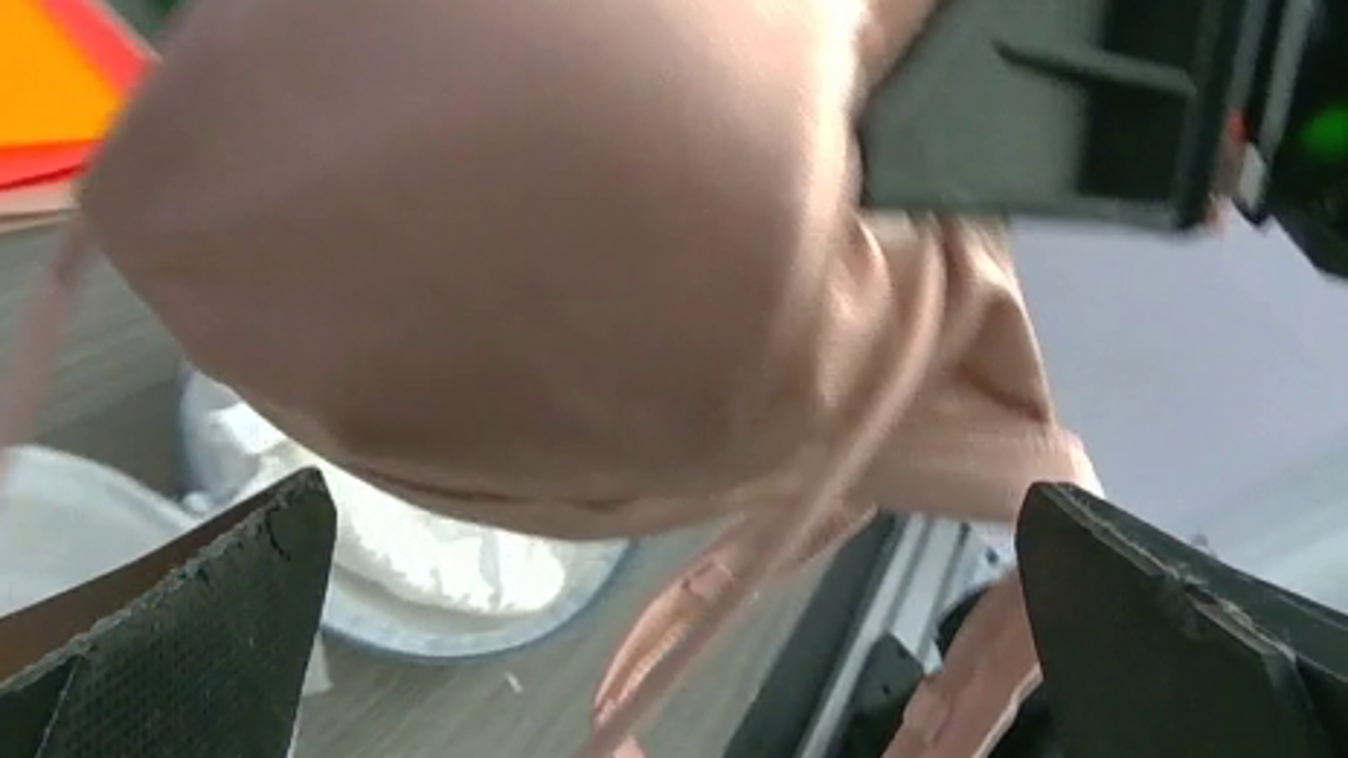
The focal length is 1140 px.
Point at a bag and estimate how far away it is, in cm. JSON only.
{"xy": [480, 166], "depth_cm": 11.6}
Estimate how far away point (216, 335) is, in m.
0.137
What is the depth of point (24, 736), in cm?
7.7
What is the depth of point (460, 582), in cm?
42.4
